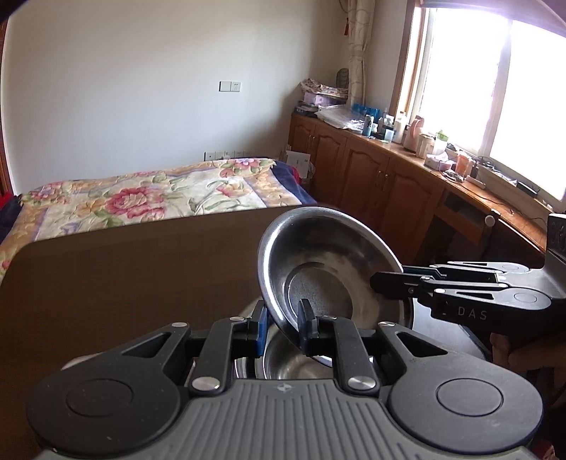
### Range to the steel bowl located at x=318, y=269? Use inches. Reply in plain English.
From the viewpoint of this photo, the steel bowl located at x=318, y=269 is 8.1 in away.

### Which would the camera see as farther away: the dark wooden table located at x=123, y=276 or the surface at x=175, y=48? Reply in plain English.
From the camera's viewpoint, the farther of the dark wooden table located at x=123, y=276 and the surface at x=175, y=48 is the surface at x=175, y=48.

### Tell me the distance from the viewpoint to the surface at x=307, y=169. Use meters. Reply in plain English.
Measured from the camera, the surface at x=307, y=169 is 2.002 m away.

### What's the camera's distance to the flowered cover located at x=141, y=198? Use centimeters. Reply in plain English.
The flowered cover located at x=141, y=198 appears at a camera distance of 97.4 cm.

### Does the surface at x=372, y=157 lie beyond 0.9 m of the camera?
Yes.

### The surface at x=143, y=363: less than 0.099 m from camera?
Yes.

